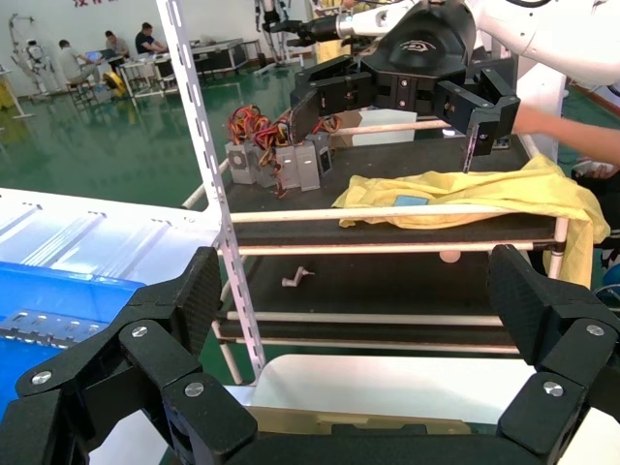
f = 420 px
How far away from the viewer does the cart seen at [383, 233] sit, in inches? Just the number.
47.2
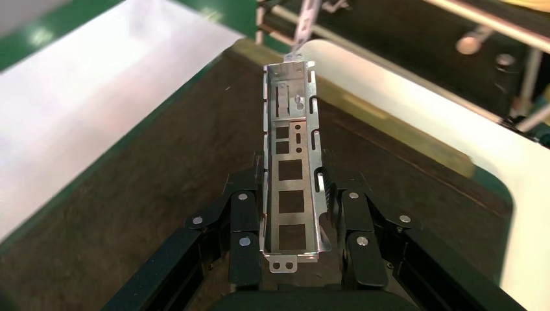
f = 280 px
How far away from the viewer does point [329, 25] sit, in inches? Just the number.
47.3
